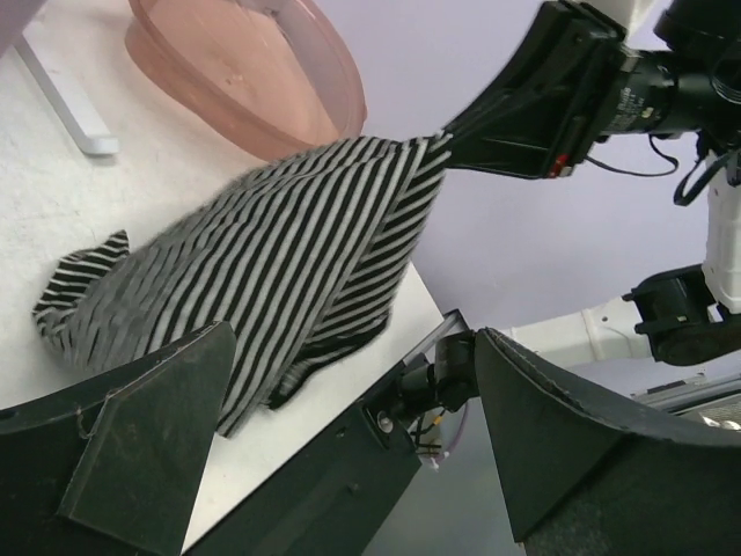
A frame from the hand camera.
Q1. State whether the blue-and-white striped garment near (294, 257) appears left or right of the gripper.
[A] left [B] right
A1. A

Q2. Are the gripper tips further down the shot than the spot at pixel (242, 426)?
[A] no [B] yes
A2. A

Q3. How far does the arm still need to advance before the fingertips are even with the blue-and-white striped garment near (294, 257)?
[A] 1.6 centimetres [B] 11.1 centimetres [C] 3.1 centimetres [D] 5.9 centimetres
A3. B

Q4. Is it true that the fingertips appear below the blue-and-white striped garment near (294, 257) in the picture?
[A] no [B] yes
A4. B

